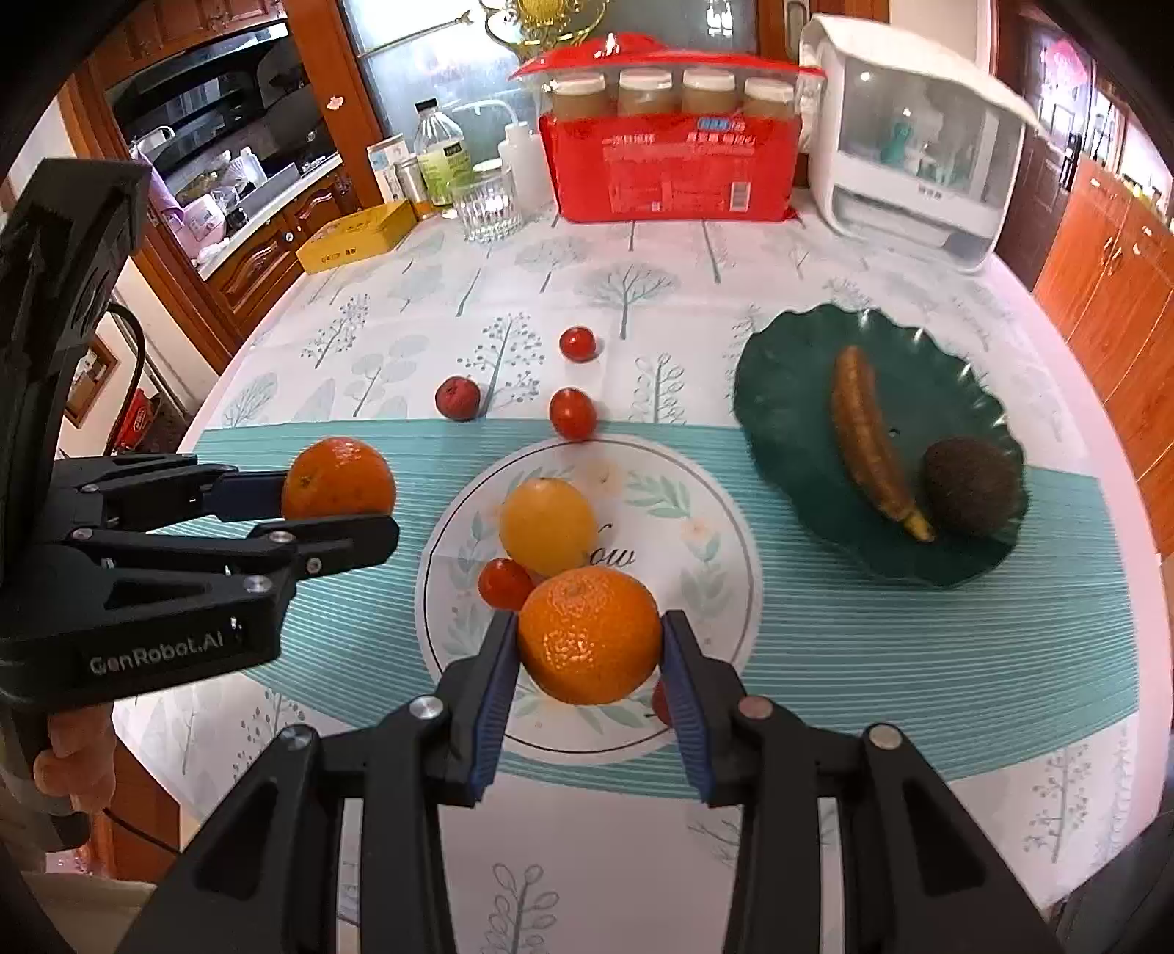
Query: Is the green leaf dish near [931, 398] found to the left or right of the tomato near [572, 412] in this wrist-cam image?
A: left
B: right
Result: B
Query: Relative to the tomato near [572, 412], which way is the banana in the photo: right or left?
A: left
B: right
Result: B
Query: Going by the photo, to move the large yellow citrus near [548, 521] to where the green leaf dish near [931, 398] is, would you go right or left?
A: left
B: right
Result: B
